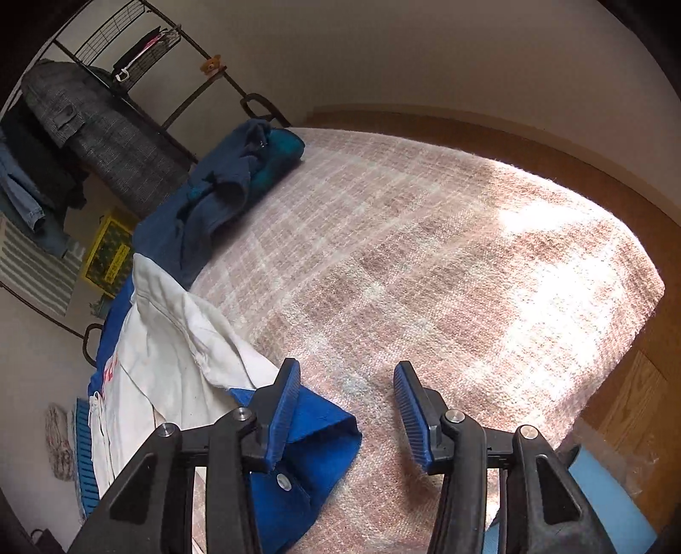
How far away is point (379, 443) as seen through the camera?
0.395 ft

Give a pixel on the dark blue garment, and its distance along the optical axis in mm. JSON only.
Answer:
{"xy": [230, 187], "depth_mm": 274}

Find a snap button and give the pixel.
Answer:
(283, 483)

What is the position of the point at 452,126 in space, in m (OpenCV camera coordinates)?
(0.355, -0.552, 0.670)

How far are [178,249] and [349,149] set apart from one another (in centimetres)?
24.7

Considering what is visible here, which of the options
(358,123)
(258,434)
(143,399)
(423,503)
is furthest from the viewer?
(358,123)

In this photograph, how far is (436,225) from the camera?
0.17 m

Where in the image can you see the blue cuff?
[315, 431]

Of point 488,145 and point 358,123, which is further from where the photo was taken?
point 358,123

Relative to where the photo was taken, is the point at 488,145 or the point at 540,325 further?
the point at 488,145

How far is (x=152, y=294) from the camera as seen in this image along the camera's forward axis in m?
0.26

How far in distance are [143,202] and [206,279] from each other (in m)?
0.70

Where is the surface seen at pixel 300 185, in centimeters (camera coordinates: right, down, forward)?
(-5.0, -13.0, 28.7)

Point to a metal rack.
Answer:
(127,85)

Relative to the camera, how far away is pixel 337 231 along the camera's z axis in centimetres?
21.7

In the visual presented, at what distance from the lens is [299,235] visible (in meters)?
0.24

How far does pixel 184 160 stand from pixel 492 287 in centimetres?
108.9

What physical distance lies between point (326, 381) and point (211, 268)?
8.89 inches

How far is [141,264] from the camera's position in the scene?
282 millimetres

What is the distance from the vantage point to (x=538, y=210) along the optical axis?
134mm

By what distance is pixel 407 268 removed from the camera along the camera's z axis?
16.7 cm
